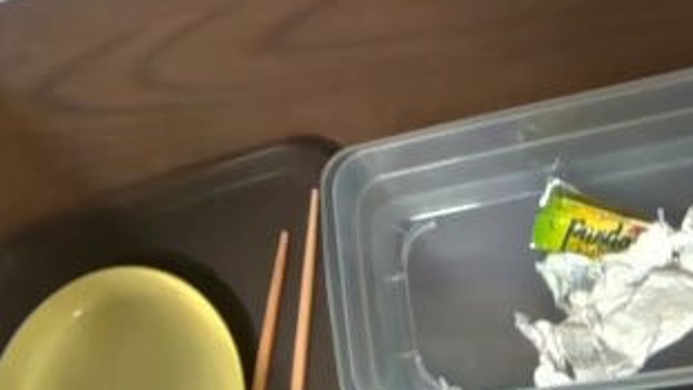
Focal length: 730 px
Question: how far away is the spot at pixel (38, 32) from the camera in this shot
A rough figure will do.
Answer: Roughly 60 cm.

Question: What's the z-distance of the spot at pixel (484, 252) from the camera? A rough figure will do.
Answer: Approximately 43 cm.

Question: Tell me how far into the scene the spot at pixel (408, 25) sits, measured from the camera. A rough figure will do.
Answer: I'd estimate 50 cm.

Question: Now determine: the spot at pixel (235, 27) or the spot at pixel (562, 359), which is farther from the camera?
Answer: That would be the spot at pixel (235, 27).

